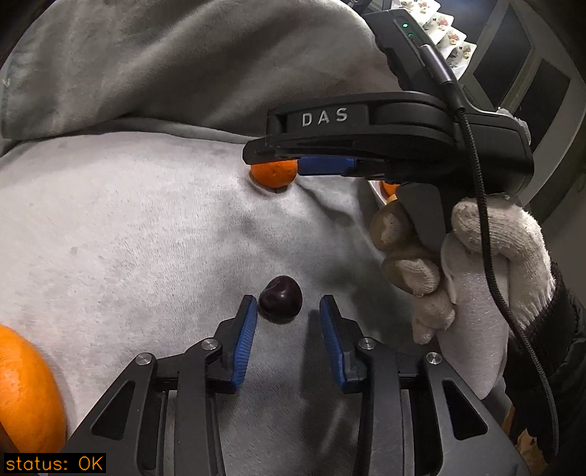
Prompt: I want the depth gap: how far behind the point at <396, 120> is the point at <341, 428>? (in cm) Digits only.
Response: 2.6

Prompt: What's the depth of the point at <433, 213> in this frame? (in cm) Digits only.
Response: 9.2

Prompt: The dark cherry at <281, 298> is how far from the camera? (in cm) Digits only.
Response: 11.5

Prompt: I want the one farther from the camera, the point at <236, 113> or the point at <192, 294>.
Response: point at <236, 113>

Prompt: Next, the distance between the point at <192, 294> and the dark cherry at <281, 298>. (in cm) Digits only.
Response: 4.9

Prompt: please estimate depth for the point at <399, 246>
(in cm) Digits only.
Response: 11.1

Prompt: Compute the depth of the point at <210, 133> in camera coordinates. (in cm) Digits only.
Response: 21.5

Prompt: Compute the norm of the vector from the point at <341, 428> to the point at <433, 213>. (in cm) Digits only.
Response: 12.4

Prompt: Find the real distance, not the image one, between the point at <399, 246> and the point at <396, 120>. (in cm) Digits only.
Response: 6.9

